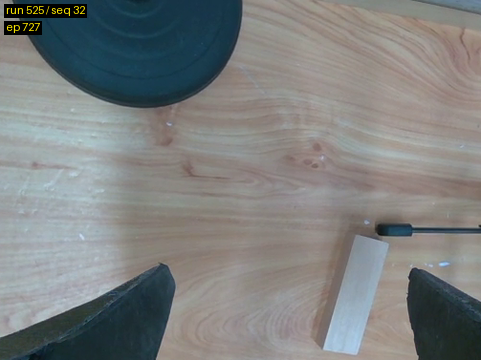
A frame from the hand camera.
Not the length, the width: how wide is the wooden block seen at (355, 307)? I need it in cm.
2.8 cm
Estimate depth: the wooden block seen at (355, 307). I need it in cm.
26.1 cm
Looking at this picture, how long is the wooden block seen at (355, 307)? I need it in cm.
7.5 cm
